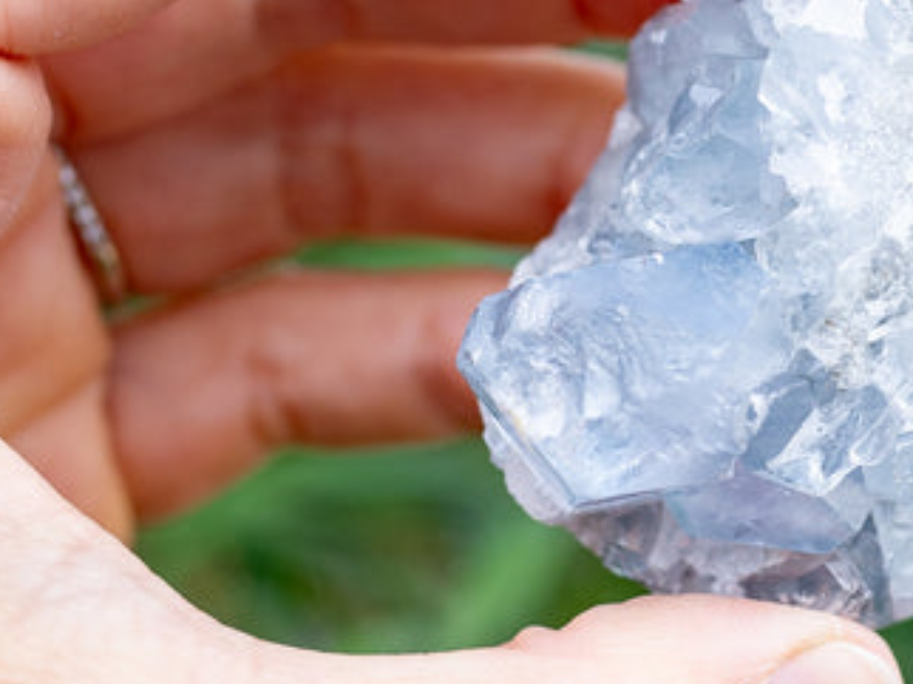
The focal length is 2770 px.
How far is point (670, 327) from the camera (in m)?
0.233
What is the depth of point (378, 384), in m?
0.303
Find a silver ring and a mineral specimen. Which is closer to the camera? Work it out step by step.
Silver ring: pixel (92, 234), depth ≈ 28.7 cm
Mineral specimen: pixel (801, 290), depth ≈ 23.2 cm
Depths: 23.2 < 28.7
Closer: mineral specimen
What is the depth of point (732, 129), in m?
0.237
